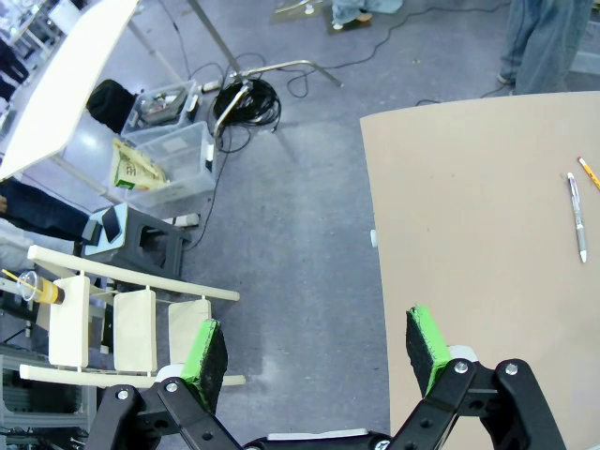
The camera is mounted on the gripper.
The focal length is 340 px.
The spot at 157,145 sits deeper in the scene than the white-silver pen seen at 577,217, by 1.38 meters.
The spot at 288,72 has a depth from the camera of 1.83 meters.
Of the spot at 367,406 and the spot at 302,173, the lower depth value goes to the spot at 367,406.
